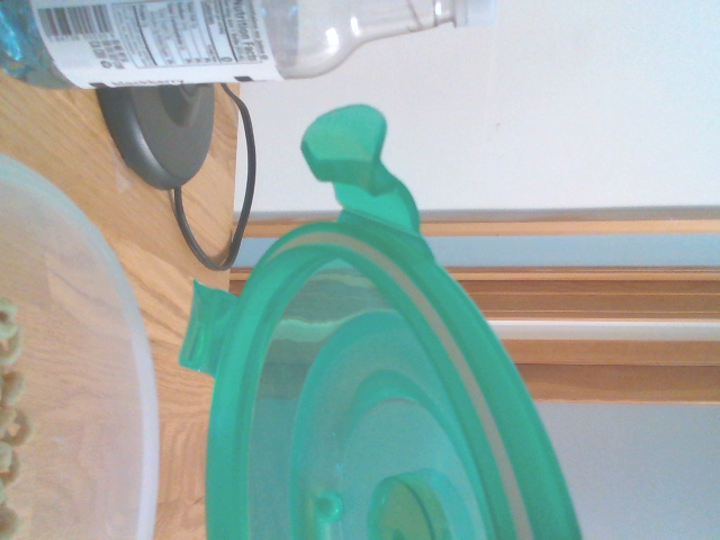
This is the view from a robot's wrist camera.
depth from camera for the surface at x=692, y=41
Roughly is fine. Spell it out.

sixty centimetres

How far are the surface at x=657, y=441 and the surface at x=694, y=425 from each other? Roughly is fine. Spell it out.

eight centimetres

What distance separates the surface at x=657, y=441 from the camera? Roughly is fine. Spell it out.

one hundred thirty-nine centimetres

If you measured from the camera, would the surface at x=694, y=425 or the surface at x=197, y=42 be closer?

the surface at x=197, y=42

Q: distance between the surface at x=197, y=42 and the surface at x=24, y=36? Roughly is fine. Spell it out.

seven centimetres

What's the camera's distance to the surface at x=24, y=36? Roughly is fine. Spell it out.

twenty-five centimetres

